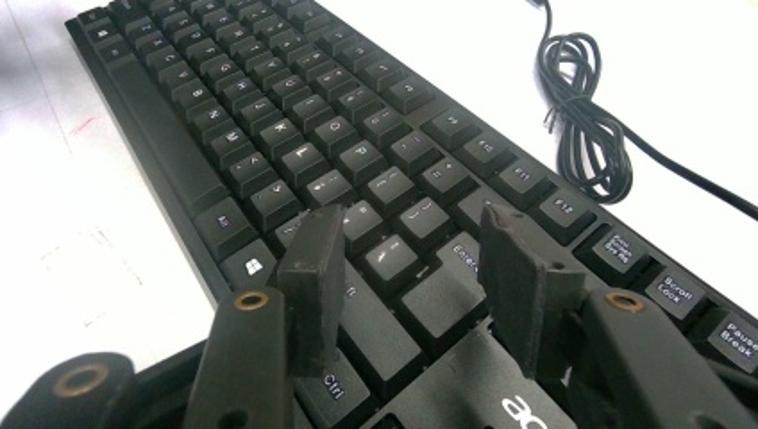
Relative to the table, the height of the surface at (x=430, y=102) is 0.8 in.
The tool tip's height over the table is 1.6 in.
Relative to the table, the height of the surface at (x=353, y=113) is 0.9 in.
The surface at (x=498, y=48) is 0.0 in above the table.
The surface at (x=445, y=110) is 0.9 in above the table.
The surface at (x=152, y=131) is 0.7 in above the table.
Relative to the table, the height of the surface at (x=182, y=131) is 0.7 in.
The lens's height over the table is 5.4 in.
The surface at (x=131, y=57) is 0.7 in above the table.
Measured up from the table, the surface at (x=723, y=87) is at 0.0 in.
